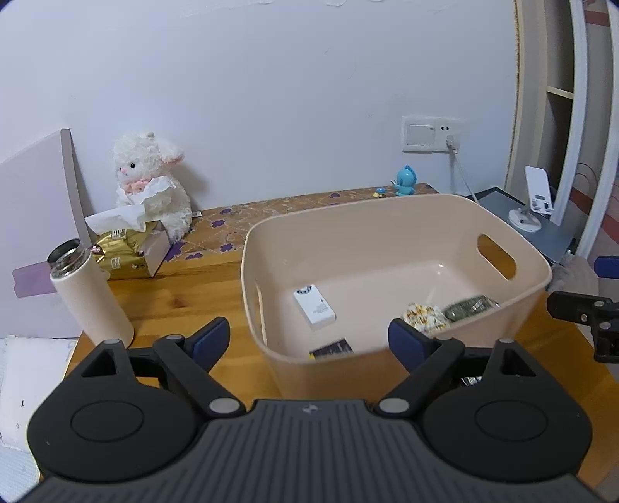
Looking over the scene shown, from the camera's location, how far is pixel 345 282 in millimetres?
398

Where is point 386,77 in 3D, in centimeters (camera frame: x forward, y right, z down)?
(54.2, 17.0, -38.6)

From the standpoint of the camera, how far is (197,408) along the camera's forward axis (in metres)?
0.061

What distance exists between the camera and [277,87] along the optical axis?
0.524 meters

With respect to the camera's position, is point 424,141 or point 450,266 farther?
point 424,141

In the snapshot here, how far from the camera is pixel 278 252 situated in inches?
13.99

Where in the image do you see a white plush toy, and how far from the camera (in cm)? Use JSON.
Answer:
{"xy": [151, 186], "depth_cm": 46.9}

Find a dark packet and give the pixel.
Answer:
[332, 349]

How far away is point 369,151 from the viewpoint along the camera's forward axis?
63.9 cm

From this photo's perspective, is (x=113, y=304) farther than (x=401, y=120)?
No

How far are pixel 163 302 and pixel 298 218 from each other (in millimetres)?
244

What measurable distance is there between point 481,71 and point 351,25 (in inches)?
14.58

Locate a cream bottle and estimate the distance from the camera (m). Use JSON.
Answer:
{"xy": [89, 293], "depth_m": 0.258}

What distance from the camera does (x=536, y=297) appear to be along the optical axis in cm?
21.0

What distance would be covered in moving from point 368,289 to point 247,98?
0.444m

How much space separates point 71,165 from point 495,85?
43.10 inches

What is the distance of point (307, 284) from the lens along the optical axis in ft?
1.273

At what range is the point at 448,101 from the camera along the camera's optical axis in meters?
0.589

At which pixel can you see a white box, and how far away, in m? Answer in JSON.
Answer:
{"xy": [313, 306], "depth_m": 0.352}

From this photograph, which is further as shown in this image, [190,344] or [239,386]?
[239,386]

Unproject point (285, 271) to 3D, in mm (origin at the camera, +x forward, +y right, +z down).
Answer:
(374, -31, 26)
